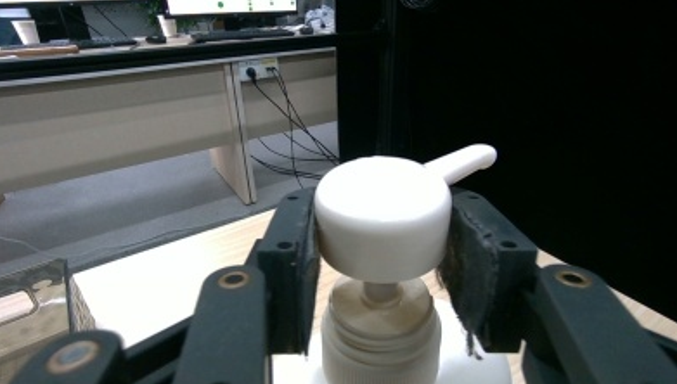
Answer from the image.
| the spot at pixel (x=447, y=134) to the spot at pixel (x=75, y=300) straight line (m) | 1.2 |
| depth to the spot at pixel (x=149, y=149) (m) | 1.5 |
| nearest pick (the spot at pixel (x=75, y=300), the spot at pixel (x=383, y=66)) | spot at pixel (x=75, y=300) |
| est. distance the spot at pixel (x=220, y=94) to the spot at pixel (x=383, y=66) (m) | 0.7 |
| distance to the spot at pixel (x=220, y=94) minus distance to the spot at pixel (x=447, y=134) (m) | 0.2 |
